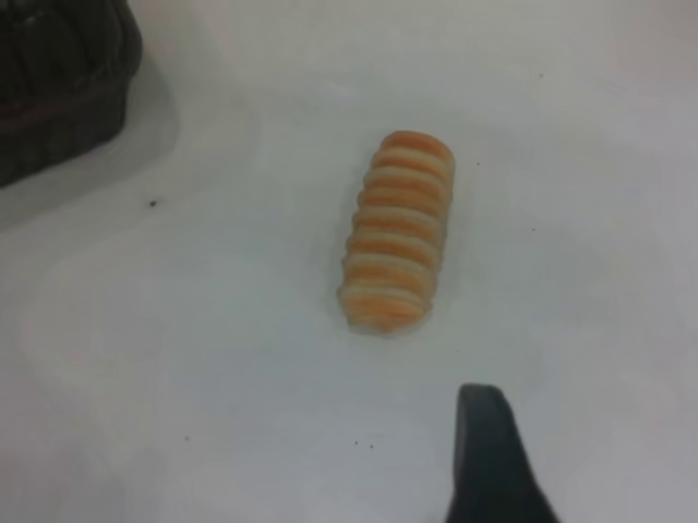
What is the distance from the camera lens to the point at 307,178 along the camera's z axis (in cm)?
49.7

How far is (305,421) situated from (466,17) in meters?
0.35

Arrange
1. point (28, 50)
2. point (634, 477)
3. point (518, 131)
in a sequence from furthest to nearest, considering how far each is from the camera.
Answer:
point (518, 131) → point (28, 50) → point (634, 477)

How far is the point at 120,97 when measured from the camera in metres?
0.48

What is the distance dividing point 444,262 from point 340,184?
97 millimetres

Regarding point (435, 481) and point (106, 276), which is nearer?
point (435, 481)

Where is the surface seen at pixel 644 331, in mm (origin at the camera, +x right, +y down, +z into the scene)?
(199, 43, 444)

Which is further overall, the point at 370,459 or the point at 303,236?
the point at 303,236

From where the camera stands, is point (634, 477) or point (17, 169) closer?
point (634, 477)

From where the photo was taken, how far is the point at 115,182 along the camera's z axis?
0.50 metres

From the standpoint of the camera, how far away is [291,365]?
440mm

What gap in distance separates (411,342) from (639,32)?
32.7 cm

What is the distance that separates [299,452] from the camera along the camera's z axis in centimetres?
41.7

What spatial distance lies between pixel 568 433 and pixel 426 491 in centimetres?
9.7

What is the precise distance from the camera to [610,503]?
40.2 centimetres

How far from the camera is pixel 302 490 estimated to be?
40.8 cm

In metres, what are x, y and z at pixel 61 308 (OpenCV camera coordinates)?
(-0.193, 0.029, 0.459)

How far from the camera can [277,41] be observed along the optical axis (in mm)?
549

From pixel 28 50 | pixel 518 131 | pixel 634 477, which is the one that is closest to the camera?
pixel 634 477

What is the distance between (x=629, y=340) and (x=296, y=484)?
236mm

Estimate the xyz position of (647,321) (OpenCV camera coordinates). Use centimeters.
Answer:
(20.3, 3.7, 44.7)

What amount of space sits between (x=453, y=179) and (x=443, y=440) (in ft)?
0.58

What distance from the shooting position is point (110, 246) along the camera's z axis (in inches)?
18.80
